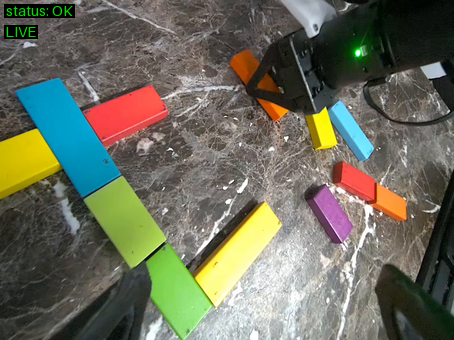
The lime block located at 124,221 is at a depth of 17.7 centimeters.
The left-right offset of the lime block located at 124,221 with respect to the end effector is 10.1 centimeters to the left.
